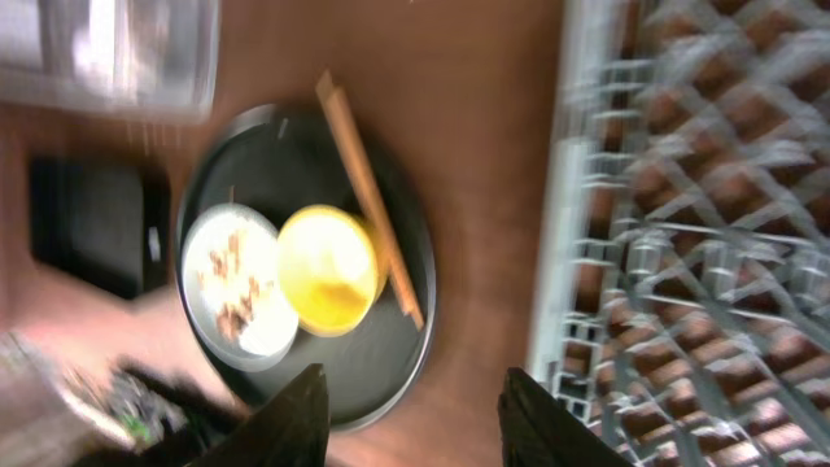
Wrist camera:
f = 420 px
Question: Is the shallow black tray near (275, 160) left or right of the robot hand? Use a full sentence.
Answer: In this image, the shallow black tray near (275, 160) sits on the gripper's left.

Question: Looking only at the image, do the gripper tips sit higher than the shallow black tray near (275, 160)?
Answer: No.

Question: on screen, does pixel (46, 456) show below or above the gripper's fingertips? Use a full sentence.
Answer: Pixel (46, 456) appears below the gripper's fingertips in the 2D image.

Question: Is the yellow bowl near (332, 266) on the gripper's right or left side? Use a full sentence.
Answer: The lateral correction needed for the yellow bowl near (332, 266) is to the left.

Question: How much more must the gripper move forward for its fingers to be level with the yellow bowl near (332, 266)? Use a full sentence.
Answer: The forward distance from the fingertips along the gripper's pointing direction to the yellow bowl near (332, 266) is 32.5 cm.

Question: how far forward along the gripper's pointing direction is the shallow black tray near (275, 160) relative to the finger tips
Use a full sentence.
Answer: Along the tool axis, the shallow black tray near (275, 160) sits beyond the tool tip by 39.2 cm.

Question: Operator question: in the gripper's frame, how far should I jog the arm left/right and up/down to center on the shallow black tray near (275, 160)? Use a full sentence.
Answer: It's 15.6 cm to the left and 5.2 cm down in the gripper's frame.

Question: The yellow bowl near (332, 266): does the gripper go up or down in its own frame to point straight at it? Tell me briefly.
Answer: The gripper should go down.

